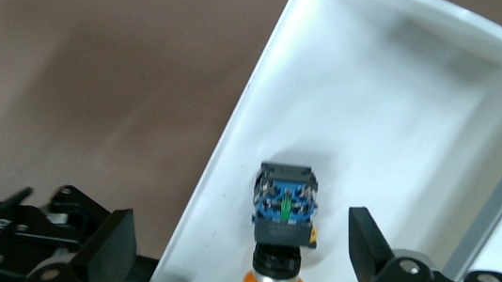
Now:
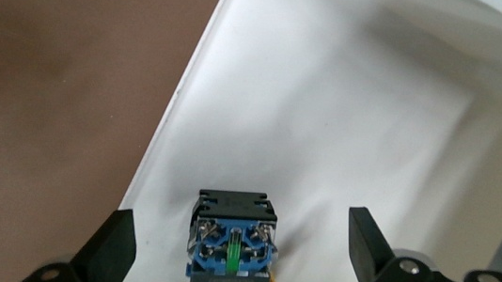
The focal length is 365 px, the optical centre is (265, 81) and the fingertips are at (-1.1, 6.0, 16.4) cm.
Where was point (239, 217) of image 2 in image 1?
[290, 180]
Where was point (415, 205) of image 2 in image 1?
[434, 180]
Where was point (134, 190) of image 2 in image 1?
[218, 159]
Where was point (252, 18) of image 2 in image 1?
[304, 34]
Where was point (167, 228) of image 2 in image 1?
[238, 187]
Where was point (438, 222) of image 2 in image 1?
[454, 196]
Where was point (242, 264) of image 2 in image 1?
[292, 215]
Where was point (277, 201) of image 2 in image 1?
[319, 171]
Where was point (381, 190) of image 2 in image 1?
[404, 165]
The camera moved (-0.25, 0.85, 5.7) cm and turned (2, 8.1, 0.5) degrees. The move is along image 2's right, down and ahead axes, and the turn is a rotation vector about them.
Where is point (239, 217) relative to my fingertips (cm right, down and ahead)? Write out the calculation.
Same point in image 1: (290, 180)
Lens distortion: small
Without the rotation = (290, 180) rotated by (-2, -8.1, -0.5) degrees = (239, 194)
Parallax in y = 194 − 217 = -23 px
Pixels from centre = 194 − 81 = 113 px
Depth = (focal length × move down − pixels from centre × move ahead) / parallax = (365 × 0.85 − 113 × 5.7) / (-23) = (310.25 − 644.1) / (-23) = -333.85 / (-23) = 14.5 cm
Right of the camera = (x − centre x) × depth / focal length = (239 − 265) × 14.5 / 365 = -1.0 cm
Down from the camera = (y − centre y) × depth / focal length = (217 − 81) × 14.5 / 365 = 5.4 cm
Offset = (right, down, depth) − fingertips = (-1.0, 5.4, 14.5) − (-1.1, 6.0, 16.4) = (0.1, -0.6, -1.9) cm
Between the fingers? yes
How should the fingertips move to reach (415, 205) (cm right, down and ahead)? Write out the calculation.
Same point in image 1: (434, 180)
Lens distortion: small
Without the rotation = (434, 180) rotated by (-2, -8.1, -0.5) degrees = (377, 187)
Parallax in x = 377 − 415 = -38 px
Pixels from centre = 377 − 265 = 112 px
Depth = (focal length × move right − pixels from centre × move ahead) / parallax = (365 × (-0.25) − 112 × 5.7) / (-38) = (-91.25 − 638.4) / (-38) = -729.65 / (-38) = 19.2 cm
Right of the camera = (x − centre x) × depth / focal length = (415 − 265) × 19.2 / 365 = 7.9 cm
Down from the camera = (y − centre y) × depth / focal length = (205 − 81) × 19.2 / 365 = 6.5 cm
Offset = (right, down, depth) − fingertips = (7.9, 6.5, 19.2) − (-1.1, 6.0, 16.4) = (9.0, 0.5, 2.8) cm
Between the fingers? no
